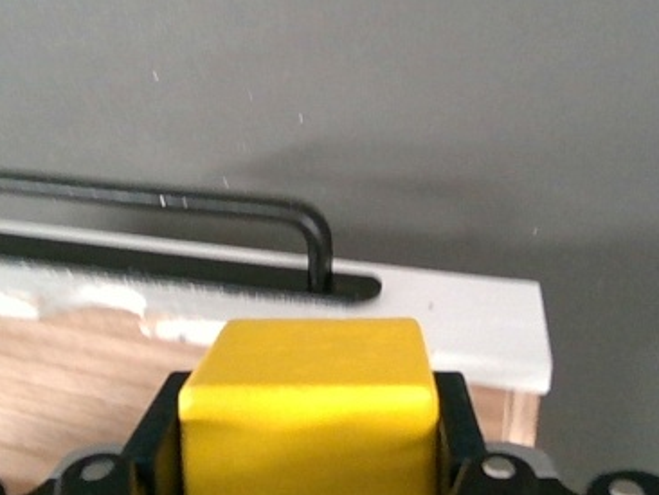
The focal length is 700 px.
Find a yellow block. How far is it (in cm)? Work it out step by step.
Location: (308, 413)
Endpoints: (183, 462), (435, 459)
Size in pixels = √((435 - 183)² + (462 - 459)²) = 252 px
Physical size ≈ 4.8 cm
Distance from the camera = focal length · physical size / size in pixels = 700 · 4.8 / 252 = 13.3 cm
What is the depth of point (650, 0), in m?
0.360
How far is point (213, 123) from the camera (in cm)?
41.6
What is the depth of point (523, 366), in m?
0.224
